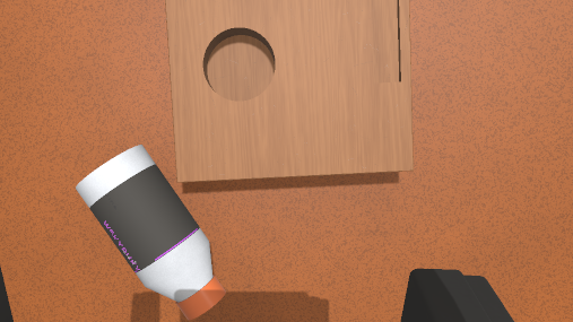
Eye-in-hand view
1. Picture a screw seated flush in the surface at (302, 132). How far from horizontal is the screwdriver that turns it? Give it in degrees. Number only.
90
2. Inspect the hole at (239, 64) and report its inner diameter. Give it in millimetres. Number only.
43
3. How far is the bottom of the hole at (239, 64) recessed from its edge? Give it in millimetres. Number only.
21
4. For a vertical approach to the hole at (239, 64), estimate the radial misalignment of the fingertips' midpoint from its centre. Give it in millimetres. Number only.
79
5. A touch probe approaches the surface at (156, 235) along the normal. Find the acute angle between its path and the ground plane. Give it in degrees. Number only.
76
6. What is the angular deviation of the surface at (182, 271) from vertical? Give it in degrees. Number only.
59
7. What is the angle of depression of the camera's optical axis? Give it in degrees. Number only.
87
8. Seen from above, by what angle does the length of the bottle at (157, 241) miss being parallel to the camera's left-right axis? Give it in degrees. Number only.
56
